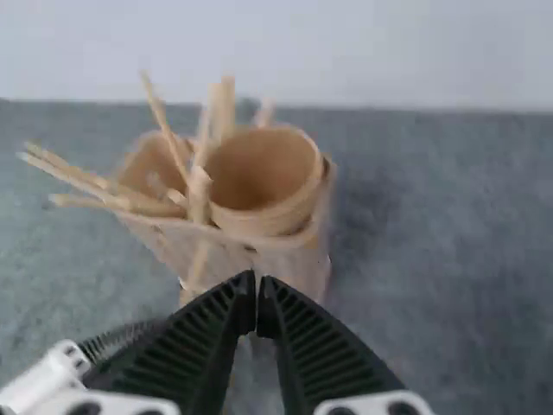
<question>Camera-to-point at x=59, y=225 range? Round it.</question>
<answer>20 in</answer>
<question>Measure how far the point at x=410, y=89 and the point at x=268, y=17 are from each other. Round it.</question>
<answer>8 in</answer>
<question>How far does the point at x=429, y=118 sit from the point at x=274, y=374? Round it.</question>
<answer>13 in</answer>
